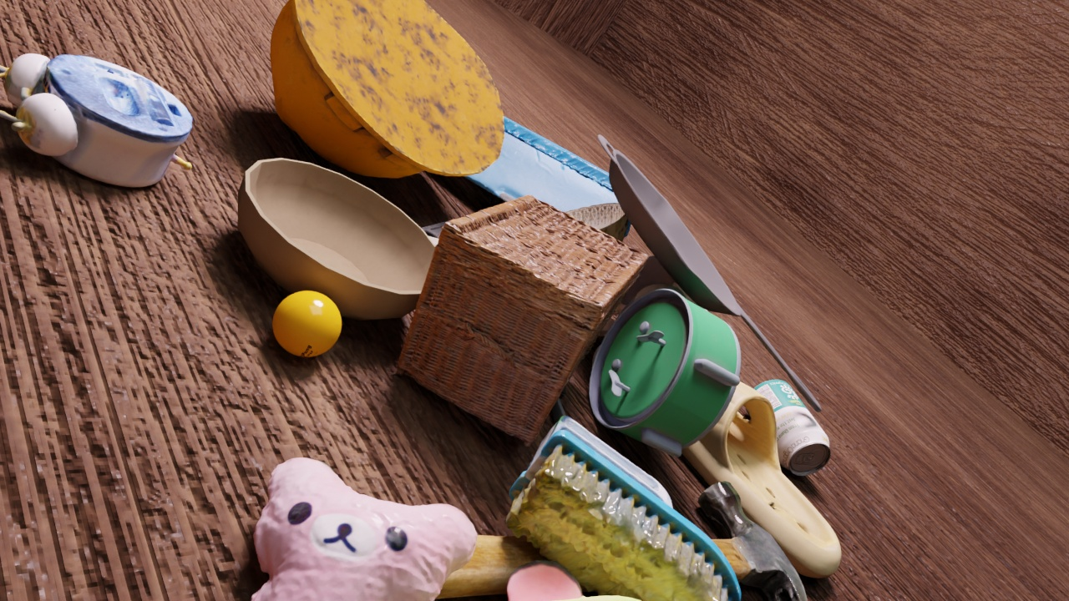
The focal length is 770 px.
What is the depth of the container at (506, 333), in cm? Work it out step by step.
Edges: (563, 211), (457, 406)
Physical span ≈ 16.4 cm
Span in the image = sqrt((563 - 457)^2 + (406 - 211)^2) = 222 px
Distance from the camera = focal length * physical span / span in the image = 770 * 16.4 / 222 = 56.9 cm
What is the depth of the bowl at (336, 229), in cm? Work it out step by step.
Edges: (238, 193), (423, 283)
Physical span ≈ 14.6 cm
Span in the image = sqrt((423 - 238)^2 + (283 - 193)^2) = 206 px
Distance from the camera = focal length * physical span / span in the image = 770 * 14.6 / 206 = 54.6 cm
